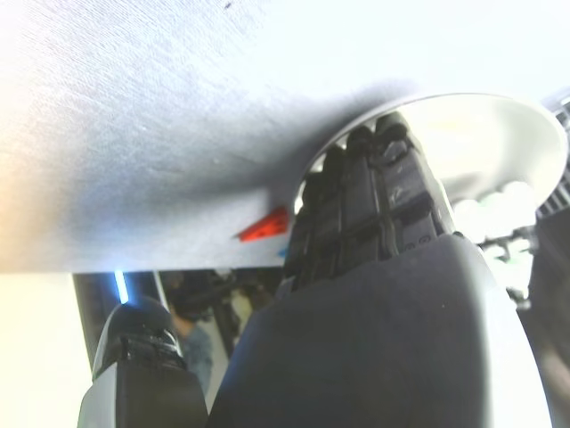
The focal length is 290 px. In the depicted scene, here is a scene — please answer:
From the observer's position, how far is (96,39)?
0.078 m

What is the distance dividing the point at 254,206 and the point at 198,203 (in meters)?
0.049

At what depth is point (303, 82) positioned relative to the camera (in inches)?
5.04

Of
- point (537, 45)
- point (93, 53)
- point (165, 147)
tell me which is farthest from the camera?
point (537, 45)

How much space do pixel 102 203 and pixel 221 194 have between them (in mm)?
64

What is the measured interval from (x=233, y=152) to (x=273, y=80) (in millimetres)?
46

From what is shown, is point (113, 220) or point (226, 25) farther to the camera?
point (113, 220)

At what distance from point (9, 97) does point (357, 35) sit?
11.8 centimetres

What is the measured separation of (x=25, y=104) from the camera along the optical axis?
8.5 centimetres

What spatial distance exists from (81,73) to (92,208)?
0.080 metres

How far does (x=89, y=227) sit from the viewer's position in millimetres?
158

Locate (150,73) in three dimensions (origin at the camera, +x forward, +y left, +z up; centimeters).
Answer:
(9.4, 5.0, 5.0)

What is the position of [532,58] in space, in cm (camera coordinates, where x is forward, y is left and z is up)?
(19.1, -15.1, 11.3)

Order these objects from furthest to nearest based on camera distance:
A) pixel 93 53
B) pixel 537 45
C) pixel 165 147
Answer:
pixel 537 45 > pixel 165 147 > pixel 93 53

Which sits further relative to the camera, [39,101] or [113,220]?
[113,220]

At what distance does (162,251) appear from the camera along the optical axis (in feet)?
0.746

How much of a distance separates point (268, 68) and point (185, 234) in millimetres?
147

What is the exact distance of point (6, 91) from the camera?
7.9cm

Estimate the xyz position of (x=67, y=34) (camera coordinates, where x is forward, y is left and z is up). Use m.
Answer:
(0.074, 0.061, 0.050)

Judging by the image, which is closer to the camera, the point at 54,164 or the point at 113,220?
the point at 54,164

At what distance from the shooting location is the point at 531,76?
21.3cm

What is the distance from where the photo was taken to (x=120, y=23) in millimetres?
77

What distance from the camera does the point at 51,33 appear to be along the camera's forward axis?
7.2cm
